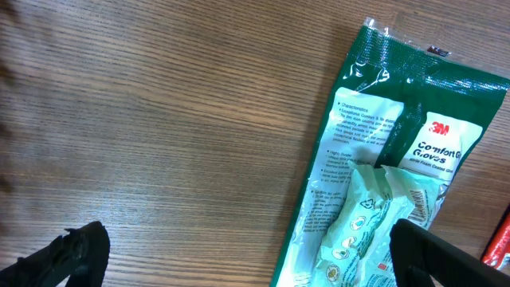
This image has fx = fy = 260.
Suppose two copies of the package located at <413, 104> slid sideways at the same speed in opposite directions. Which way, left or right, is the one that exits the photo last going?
Left.
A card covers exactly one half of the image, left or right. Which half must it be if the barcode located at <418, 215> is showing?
Left.
